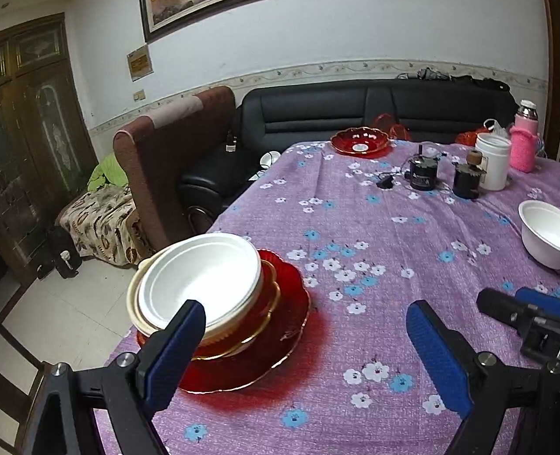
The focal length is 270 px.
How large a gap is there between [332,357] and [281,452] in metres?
0.118

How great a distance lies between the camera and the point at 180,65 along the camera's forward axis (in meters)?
1.839

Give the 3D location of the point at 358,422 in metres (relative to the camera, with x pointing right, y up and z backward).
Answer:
(0.067, -0.181, -0.192)

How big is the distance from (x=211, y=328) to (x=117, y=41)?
9.656ft

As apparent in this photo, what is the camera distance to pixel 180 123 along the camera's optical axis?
54.37 inches

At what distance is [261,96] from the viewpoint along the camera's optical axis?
1628 mm

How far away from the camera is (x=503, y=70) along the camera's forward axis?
1.086 metres

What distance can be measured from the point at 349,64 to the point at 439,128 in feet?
2.368

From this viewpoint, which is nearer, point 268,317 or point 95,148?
point 268,317

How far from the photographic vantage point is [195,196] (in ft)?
4.729

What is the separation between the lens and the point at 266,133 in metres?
1.653

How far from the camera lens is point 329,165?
0.657m

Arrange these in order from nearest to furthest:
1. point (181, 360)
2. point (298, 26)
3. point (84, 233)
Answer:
point (181, 360) → point (298, 26) → point (84, 233)

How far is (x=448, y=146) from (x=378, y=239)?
466 mm

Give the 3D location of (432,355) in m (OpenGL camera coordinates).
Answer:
(0.057, -0.050, -0.083)

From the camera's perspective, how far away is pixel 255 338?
225 mm

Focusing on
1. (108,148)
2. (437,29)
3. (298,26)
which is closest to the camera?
(437,29)

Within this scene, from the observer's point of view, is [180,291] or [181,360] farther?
[180,291]

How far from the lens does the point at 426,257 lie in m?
0.347

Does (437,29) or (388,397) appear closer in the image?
(388,397)

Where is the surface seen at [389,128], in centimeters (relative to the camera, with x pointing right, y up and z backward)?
(43.8, 40.6, -98.3)

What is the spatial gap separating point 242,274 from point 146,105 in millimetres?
2574

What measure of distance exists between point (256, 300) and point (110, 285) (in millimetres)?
1899
